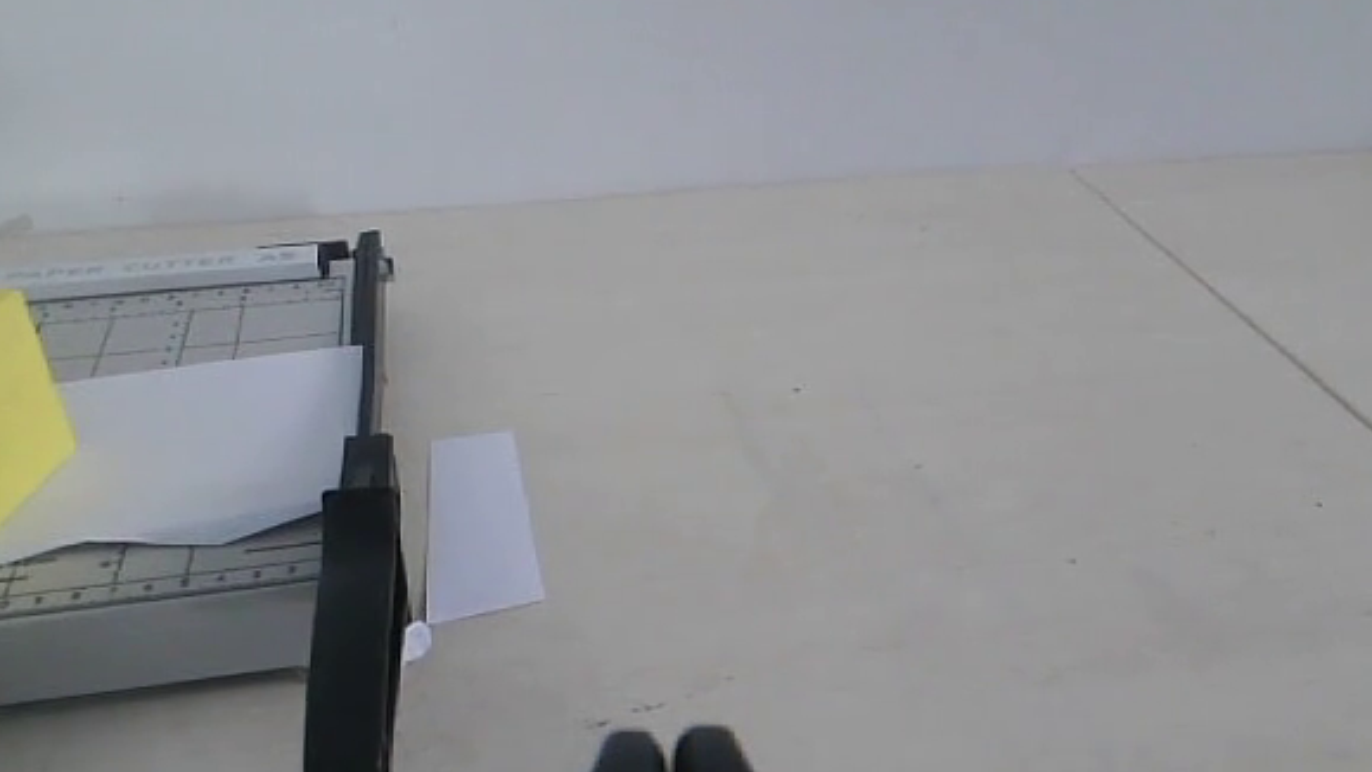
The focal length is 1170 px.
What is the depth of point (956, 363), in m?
0.52
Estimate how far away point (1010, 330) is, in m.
0.54
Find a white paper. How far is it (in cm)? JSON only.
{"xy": [479, 555], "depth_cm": 41.5}
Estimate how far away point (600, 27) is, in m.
0.61
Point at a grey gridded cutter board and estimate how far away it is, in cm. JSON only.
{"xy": [86, 619], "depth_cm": 33.9}
